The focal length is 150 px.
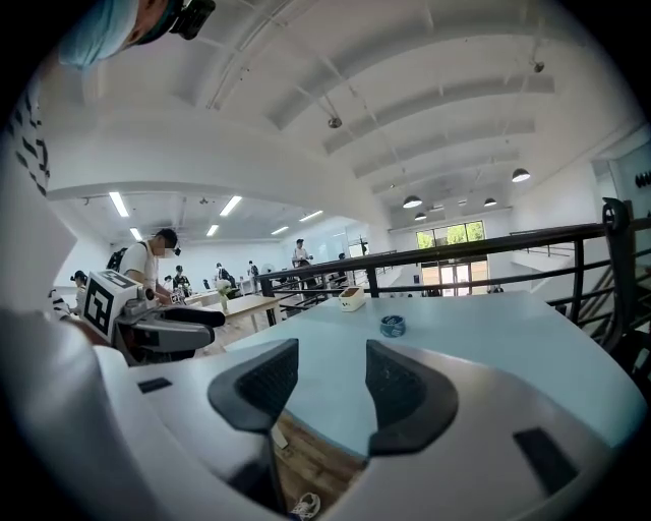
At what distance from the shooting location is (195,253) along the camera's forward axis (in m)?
4.910

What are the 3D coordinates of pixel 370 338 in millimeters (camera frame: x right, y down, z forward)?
(157, 270, 515)

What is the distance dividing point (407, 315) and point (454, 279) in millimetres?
7778

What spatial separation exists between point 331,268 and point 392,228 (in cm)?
660.0

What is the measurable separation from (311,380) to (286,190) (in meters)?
2.941

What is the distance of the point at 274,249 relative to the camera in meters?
7.020

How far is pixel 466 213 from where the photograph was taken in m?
5.025

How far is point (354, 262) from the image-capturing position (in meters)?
1.128

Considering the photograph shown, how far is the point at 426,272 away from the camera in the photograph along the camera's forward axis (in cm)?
626.9

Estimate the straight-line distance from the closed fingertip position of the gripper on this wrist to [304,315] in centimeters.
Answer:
80.3

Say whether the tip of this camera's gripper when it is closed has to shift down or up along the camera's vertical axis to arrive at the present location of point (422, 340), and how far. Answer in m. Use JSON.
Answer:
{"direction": "down", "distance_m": 0.198}

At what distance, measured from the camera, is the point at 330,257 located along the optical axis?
20.917 ft

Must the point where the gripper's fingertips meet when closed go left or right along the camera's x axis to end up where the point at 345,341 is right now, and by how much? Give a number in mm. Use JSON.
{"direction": "right", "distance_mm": 73}

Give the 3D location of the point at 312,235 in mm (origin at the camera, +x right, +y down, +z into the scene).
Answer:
(-646, -1242, 6653)

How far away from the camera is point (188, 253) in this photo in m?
4.714

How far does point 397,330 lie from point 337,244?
588.9 cm

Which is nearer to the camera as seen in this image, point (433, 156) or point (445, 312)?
point (445, 312)

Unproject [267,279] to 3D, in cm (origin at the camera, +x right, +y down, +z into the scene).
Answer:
(-77.9, 20.0, 189.9)

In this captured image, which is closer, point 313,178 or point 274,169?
point 274,169

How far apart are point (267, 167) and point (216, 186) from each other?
1.026 m

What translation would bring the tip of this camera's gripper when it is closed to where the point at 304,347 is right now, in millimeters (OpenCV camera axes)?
(-77, 255, 416)

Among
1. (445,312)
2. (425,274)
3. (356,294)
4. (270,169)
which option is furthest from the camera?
(425,274)

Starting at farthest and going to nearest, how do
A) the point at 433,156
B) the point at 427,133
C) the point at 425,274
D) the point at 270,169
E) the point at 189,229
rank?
1. the point at 425,274
2. the point at 189,229
3. the point at 433,156
4. the point at 427,133
5. the point at 270,169

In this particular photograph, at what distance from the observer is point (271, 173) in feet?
7.838

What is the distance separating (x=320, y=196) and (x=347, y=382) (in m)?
3.632

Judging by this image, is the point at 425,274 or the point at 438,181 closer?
the point at 438,181

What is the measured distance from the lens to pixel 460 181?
14.411ft
